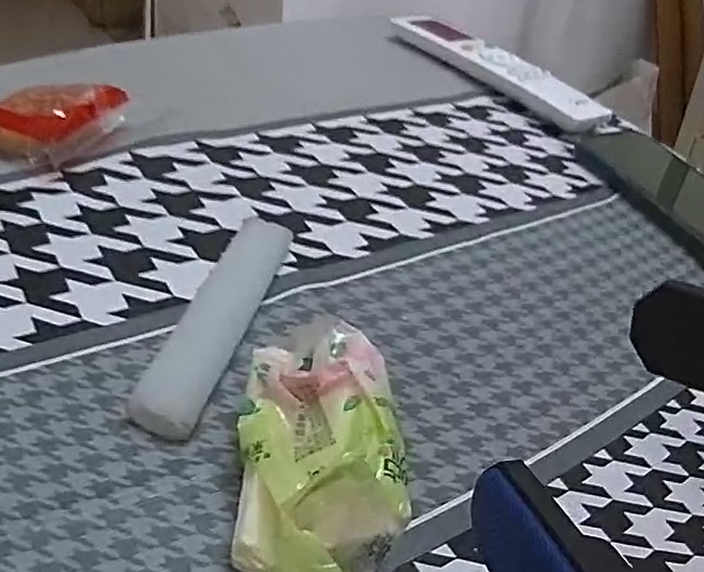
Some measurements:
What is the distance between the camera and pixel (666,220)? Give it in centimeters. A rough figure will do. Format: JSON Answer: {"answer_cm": 34}
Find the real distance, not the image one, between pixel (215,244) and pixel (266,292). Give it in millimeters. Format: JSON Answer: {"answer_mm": 39}
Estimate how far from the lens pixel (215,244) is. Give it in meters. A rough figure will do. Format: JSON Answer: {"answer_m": 0.27}
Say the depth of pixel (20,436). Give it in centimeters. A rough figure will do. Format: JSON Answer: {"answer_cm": 18}
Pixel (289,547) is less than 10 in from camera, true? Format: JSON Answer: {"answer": true}
